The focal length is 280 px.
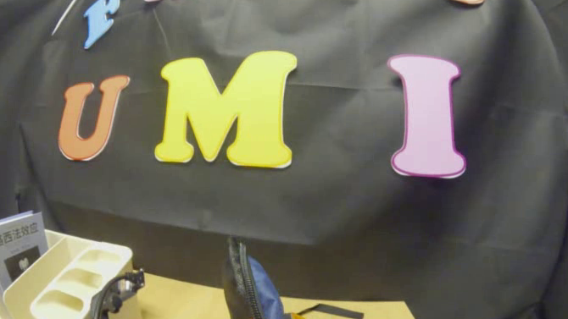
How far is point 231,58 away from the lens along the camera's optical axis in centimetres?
64.3

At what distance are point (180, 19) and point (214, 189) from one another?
584 mm

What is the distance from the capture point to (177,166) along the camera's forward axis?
2.105 ft

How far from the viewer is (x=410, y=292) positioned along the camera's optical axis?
1.783ft

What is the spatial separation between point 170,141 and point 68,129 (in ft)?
1.32

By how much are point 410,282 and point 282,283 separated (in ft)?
1.01

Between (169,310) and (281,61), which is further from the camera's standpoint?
(281,61)

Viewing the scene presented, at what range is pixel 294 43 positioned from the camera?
2.033ft

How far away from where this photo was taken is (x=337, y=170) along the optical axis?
56.3 cm

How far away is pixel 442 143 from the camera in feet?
1.67

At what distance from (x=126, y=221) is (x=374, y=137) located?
2.164ft

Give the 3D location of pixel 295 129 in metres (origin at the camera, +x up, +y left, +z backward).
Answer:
(0.076, -0.025, -0.593)

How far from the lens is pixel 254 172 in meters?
0.60

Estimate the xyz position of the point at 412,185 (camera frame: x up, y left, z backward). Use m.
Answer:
(-0.050, -0.264, -0.530)

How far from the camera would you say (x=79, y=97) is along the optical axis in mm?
687

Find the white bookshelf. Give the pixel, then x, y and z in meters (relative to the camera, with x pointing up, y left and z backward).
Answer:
(66, 282), at (-0.200, 0.354, -0.301)

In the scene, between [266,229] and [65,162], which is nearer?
[266,229]

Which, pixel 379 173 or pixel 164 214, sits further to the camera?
pixel 164 214
